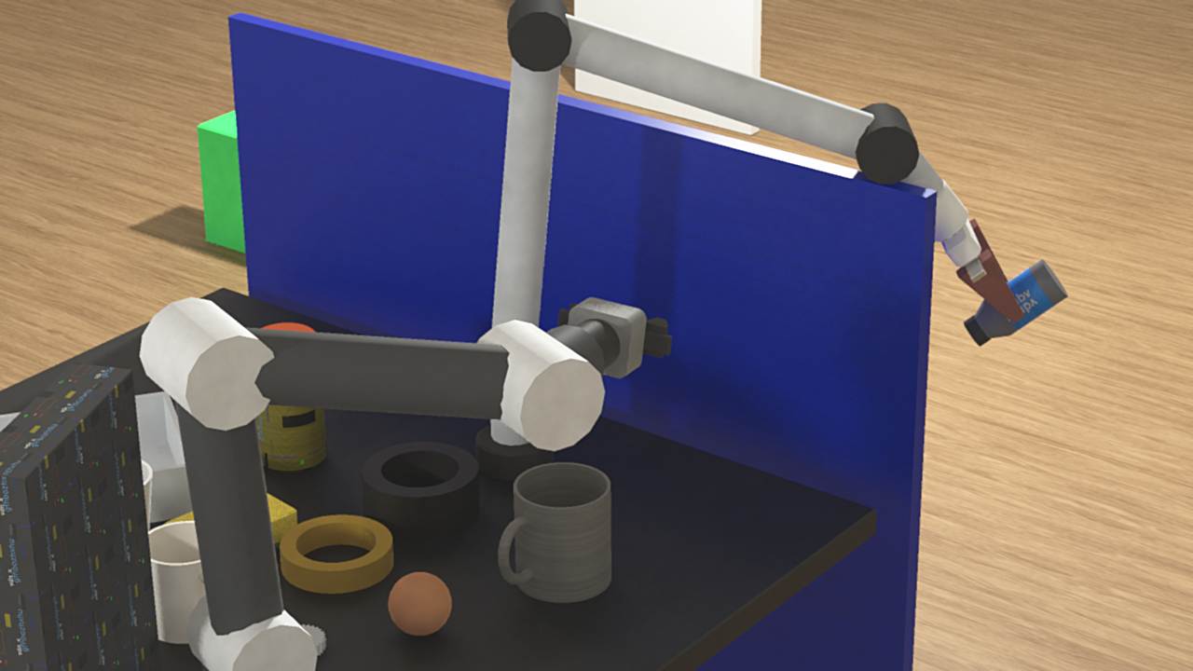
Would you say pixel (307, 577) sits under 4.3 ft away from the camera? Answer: No.
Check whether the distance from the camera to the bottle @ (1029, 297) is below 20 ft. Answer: Yes.
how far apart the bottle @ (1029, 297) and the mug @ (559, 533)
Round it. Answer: About 2 ft.
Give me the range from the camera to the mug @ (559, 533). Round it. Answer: About 8 ft.
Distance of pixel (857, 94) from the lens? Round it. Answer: About 19 ft.
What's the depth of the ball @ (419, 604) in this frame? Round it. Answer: About 7 ft.
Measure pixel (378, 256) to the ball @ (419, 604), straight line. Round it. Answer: About 2 ft.
